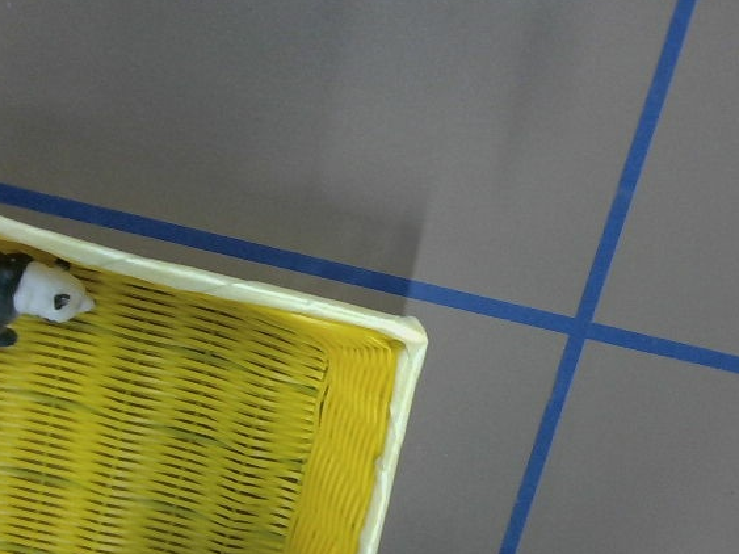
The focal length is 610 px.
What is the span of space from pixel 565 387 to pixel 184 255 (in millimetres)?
227

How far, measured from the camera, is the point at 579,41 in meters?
0.316

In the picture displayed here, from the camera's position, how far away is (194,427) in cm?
33.0

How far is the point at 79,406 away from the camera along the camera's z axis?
32.6 centimetres

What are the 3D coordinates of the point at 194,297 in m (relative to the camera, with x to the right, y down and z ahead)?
(-0.090, 0.011, 0.315)

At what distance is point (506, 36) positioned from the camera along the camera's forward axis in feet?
1.028

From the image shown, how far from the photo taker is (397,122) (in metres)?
0.318

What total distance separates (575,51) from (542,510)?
0.264 m

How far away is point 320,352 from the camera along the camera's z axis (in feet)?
1.052

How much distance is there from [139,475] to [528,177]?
0.267 meters

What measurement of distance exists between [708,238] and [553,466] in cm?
16.0

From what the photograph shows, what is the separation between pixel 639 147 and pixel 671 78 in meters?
0.040

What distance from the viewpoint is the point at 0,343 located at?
29.1cm

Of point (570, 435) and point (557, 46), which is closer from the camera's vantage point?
point (557, 46)

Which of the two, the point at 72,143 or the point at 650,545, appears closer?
the point at 72,143

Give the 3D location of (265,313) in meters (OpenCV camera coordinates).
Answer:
(-0.053, 0.018, 0.311)

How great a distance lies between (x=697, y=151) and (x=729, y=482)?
0.204m

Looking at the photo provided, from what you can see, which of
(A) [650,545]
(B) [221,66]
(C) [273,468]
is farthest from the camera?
(A) [650,545]

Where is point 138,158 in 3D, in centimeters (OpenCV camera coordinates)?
(-11.9, -6.1, 31.4)

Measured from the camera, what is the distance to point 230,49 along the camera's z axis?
0.307 metres

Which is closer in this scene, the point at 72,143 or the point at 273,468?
the point at 72,143

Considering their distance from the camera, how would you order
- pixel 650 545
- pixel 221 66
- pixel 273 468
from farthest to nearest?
pixel 650 545 > pixel 273 468 > pixel 221 66

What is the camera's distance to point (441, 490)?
35.7cm
